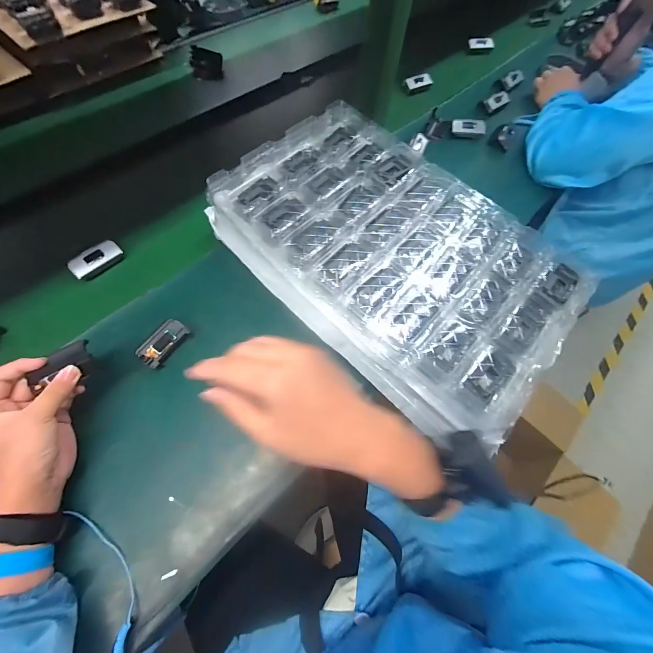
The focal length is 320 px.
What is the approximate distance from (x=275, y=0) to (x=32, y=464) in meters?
1.31

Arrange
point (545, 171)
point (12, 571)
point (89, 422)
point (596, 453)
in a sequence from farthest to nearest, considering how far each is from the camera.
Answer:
point (596, 453) > point (545, 171) > point (89, 422) > point (12, 571)

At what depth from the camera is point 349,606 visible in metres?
0.43

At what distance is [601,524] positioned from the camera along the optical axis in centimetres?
83.8

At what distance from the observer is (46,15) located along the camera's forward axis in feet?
2.16

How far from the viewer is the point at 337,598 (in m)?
0.44

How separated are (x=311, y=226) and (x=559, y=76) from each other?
78.0 centimetres

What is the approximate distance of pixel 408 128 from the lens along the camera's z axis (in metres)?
0.69

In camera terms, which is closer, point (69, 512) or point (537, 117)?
point (69, 512)

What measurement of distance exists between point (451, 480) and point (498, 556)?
8.9 centimetres

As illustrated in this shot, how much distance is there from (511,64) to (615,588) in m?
1.13

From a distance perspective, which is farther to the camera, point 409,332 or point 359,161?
point 359,161

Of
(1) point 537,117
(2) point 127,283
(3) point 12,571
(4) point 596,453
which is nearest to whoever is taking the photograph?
(3) point 12,571

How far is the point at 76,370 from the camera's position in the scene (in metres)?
0.37

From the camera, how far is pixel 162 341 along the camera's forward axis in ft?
1.47

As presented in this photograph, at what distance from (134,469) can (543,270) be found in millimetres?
622

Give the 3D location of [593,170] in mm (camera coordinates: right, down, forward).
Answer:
(498, -291, 598)

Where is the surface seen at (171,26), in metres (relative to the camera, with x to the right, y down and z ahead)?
(-0.401, -0.775, 0.828)

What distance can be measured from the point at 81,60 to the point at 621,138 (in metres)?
1.12

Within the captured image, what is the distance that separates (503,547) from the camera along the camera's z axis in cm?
28.5

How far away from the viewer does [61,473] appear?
364 millimetres

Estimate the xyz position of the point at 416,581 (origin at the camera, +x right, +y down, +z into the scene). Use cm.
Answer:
(12.3, 35.1, 44.1)
